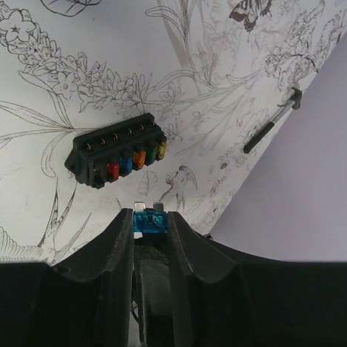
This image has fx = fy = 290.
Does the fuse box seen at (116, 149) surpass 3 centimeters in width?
Yes
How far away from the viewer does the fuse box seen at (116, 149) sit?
~27.5 centimeters
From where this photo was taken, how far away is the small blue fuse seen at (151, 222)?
~14.7 centimeters
